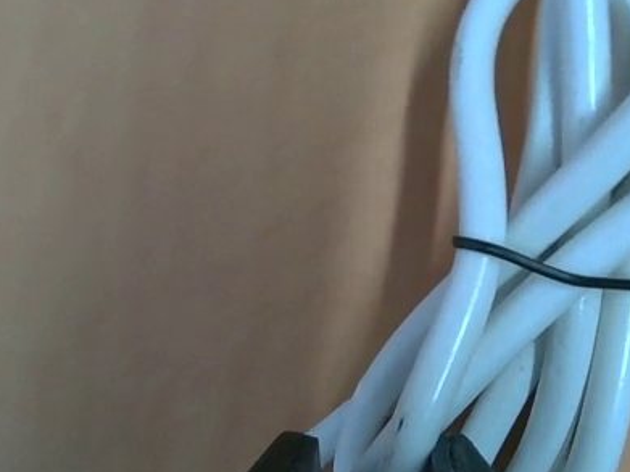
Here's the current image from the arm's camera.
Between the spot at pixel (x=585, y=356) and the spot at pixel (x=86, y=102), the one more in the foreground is the spot at pixel (x=585, y=356).
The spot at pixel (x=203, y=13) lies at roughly 134 mm from the camera.
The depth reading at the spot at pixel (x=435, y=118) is 118 mm.
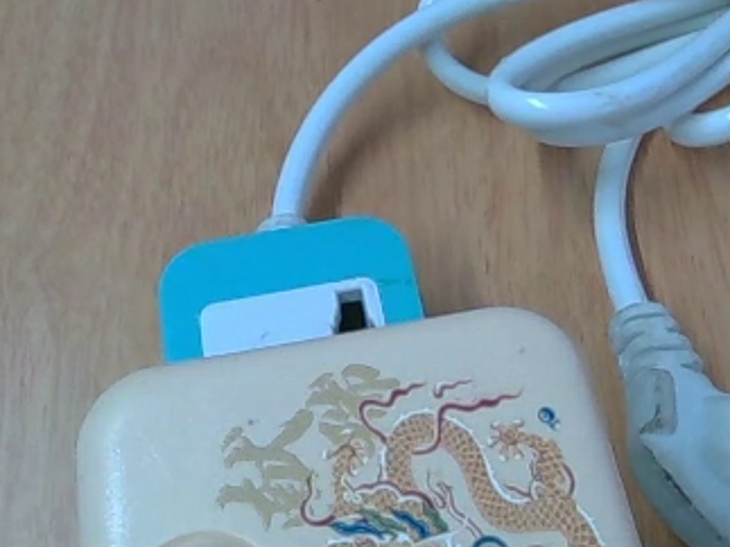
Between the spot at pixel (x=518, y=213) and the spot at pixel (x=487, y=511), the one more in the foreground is the spot at pixel (x=487, y=511).
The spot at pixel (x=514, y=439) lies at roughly 89 mm from the camera.
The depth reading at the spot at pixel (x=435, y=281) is 203 mm.
